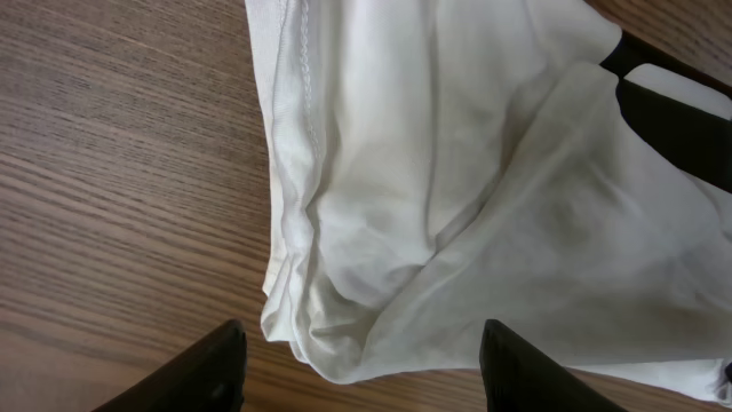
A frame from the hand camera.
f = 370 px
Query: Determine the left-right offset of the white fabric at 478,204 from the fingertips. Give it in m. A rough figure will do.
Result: Right by 0.05 metres
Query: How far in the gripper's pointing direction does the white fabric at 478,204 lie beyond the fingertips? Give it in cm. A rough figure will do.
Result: 7 centimetres
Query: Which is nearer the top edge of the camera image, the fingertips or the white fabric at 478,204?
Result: The white fabric at 478,204
